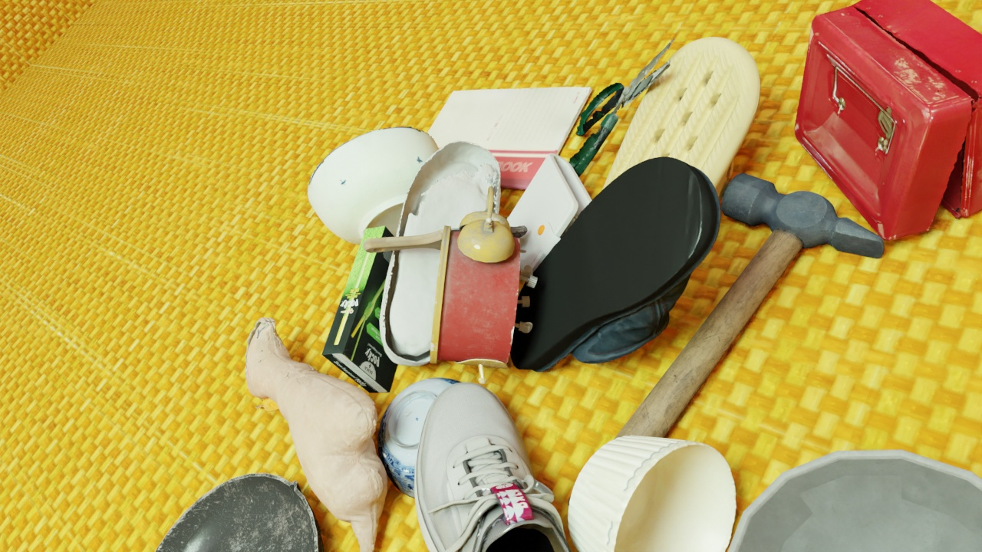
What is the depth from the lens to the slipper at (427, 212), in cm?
70.6
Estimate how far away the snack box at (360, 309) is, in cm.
70.9
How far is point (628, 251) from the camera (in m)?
0.511
